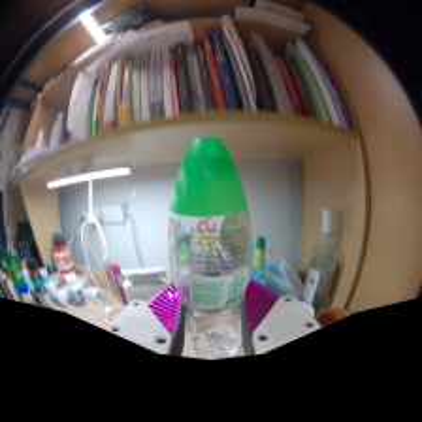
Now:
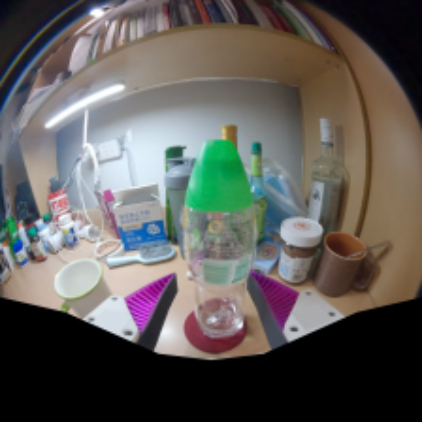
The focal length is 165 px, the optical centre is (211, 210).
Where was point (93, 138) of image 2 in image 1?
[96, 200]
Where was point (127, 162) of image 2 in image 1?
[131, 230]
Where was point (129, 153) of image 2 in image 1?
[133, 220]
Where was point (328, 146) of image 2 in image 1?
[328, 235]
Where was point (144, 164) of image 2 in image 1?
[148, 235]
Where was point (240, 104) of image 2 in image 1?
[243, 179]
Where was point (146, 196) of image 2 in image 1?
[154, 279]
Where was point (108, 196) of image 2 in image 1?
[116, 271]
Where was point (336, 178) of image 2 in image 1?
[331, 264]
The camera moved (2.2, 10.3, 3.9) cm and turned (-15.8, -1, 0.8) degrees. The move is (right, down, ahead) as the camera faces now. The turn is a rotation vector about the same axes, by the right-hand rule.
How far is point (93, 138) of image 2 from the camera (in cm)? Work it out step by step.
Same point in image 1: (96, 200)
Lens distortion: too large to triangulate
Estimated depth ≈ 52.4 cm
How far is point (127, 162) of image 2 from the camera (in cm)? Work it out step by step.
Same point in image 1: (131, 230)
Lens distortion: too large to triangulate
Estimated depth ≈ 57.1 cm
